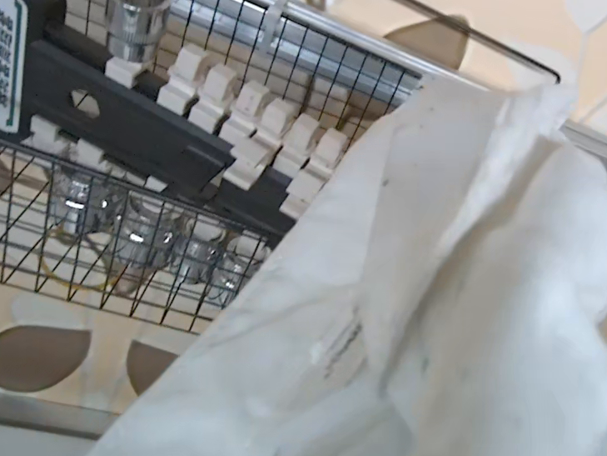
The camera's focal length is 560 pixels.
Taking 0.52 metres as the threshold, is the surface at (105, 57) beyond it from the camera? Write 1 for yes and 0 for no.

0

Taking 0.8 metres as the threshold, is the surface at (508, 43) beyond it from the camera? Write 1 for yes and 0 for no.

0

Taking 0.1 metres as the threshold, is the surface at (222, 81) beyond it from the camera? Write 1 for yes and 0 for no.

1

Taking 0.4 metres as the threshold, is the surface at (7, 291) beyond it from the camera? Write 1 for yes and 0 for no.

1

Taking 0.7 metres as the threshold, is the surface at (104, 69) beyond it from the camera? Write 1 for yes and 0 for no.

0

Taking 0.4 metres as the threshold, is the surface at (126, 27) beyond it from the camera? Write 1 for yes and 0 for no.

0

